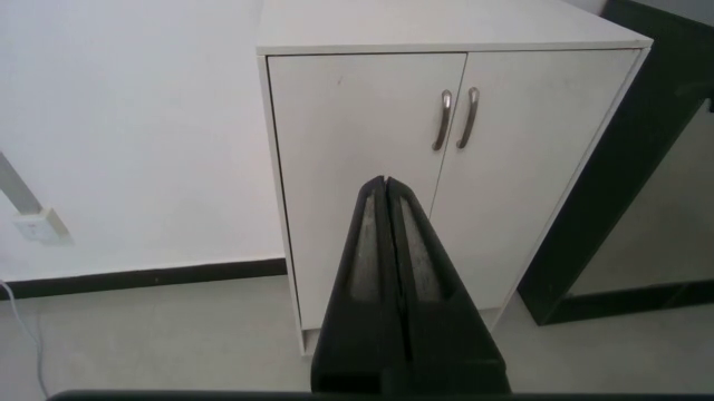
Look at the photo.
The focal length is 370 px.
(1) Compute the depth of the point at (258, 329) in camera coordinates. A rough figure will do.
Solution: ~972 millimetres
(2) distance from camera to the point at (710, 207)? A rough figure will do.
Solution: ~775 millimetres
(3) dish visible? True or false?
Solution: False
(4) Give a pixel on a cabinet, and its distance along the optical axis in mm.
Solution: (357, 145), 498 millimetres
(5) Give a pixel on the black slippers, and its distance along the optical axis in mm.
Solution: I can't see the black slippers here.
